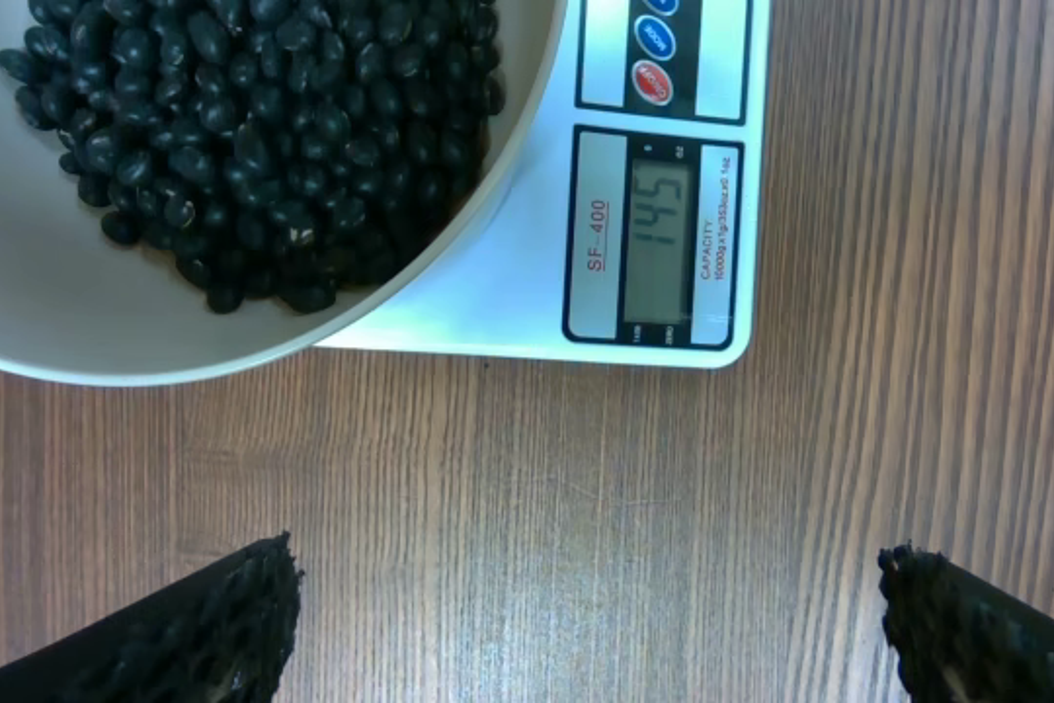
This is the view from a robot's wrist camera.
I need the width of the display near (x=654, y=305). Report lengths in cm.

1.9 centimeters

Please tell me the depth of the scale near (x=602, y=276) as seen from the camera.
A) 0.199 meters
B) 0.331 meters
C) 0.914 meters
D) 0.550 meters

A)

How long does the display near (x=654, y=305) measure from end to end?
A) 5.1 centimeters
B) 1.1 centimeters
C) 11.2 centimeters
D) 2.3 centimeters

A)

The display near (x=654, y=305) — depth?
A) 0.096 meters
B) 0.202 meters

B)

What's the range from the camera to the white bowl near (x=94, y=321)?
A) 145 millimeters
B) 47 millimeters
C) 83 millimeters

A)

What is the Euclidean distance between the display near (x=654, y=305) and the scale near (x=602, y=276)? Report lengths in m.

0.019 meters

